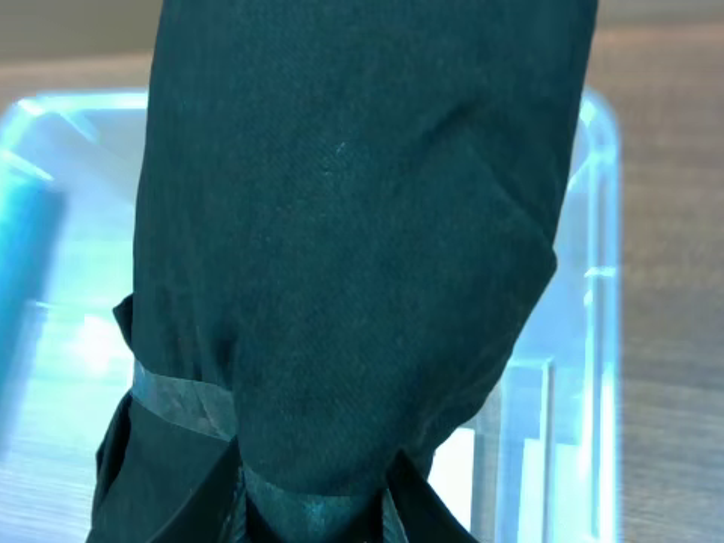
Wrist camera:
Operator: Tell me the distance between the camera and point (507, 144). Report lengths in centimeters. No need to be exact.
Robot: around 8 cm
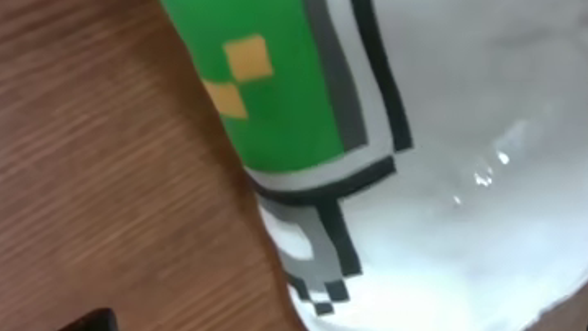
Operator: Tell me the distance between the camera and point (470, 84). Report lengths in centimeters. No need to be exact.
Robot: around 14 cm
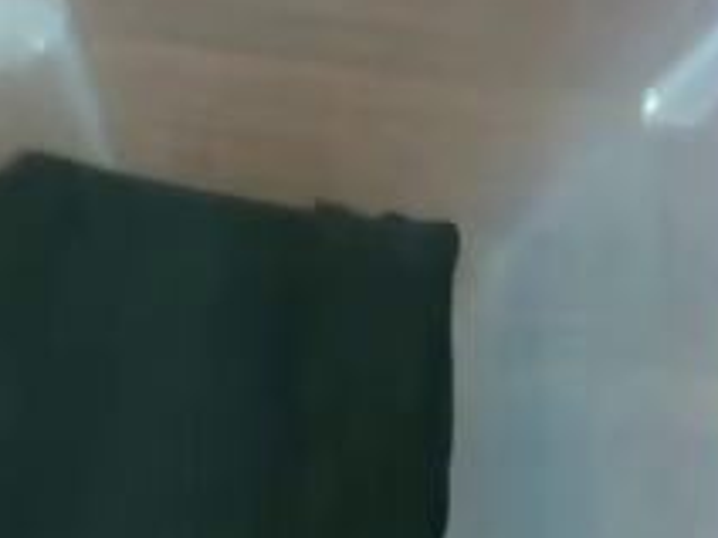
Operator: Tell me the distance between the camera and point (404, 177). Report lengths in centimeters. No need to be exact.
Robot: around 28 cm
